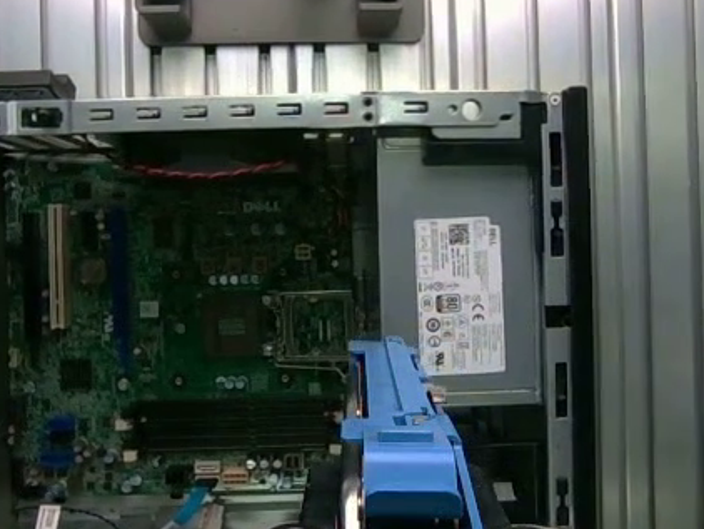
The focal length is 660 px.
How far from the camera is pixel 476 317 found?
0.327 metres

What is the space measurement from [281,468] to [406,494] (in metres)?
0.370

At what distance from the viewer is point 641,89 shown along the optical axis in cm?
48.3

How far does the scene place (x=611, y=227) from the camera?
1.596 ft

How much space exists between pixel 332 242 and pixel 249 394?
12.1cm

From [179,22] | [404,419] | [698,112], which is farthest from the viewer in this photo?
[698,112]

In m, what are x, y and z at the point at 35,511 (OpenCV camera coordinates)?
(-0.221, 0.172, 0.464)

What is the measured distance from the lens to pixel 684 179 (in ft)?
1.598

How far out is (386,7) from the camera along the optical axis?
432mm

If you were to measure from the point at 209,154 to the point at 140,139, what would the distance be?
3.4cm

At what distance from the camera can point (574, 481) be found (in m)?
0.321

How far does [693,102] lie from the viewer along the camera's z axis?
485 mm

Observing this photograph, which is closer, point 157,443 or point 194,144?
point 194,144

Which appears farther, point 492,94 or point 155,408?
point 155,408

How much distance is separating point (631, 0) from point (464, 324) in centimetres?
31.3

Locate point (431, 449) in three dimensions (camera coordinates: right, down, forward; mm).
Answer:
(15, 35, 126)

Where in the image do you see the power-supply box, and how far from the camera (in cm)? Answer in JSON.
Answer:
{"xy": [459, 287], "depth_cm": 32.6}

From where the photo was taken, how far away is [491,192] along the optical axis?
0.325 metres
